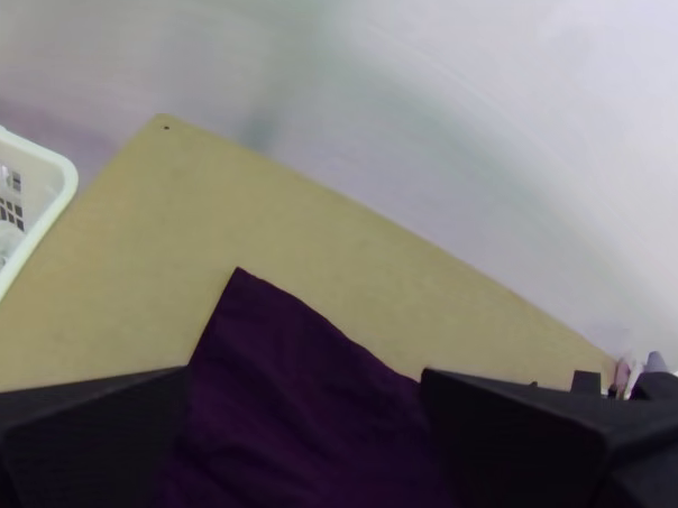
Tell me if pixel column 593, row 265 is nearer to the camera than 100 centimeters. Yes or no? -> Yes.
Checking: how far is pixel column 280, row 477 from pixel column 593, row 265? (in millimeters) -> Approx. 666 millimeters.
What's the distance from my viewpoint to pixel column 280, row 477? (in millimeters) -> Approx. 266 millimeters.
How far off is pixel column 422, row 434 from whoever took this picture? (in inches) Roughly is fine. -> Approx. 14 inches.
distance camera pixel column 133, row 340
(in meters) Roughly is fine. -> Approx. 0.28 meters.
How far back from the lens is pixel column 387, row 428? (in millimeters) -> Approx. 335 millimeters.
